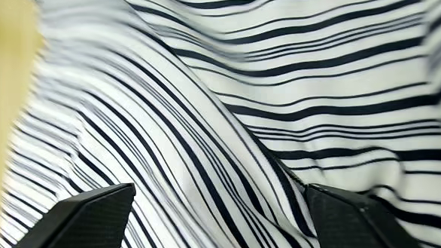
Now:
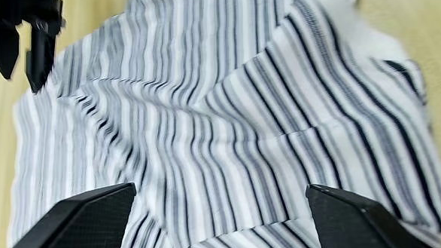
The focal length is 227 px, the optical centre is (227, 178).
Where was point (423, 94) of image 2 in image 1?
out of view
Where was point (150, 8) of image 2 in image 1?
out of view
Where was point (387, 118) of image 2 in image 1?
out of view
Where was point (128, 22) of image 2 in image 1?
out of view
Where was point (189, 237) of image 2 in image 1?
hidden
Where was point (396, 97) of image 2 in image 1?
out of view
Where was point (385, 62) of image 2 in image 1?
out of view
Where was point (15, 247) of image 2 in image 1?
on the gripper
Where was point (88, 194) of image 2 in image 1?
on the gripper
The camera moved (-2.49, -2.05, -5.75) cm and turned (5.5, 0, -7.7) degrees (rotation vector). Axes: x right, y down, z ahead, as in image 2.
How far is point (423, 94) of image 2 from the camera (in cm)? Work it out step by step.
Same point in image 1: out of view, so can't triangulate
Depth ~ 12.4 cm
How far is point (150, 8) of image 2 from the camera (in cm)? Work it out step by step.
Same point in image 1: out of view, so can't triangulate
Depth ~ 25.5 cm
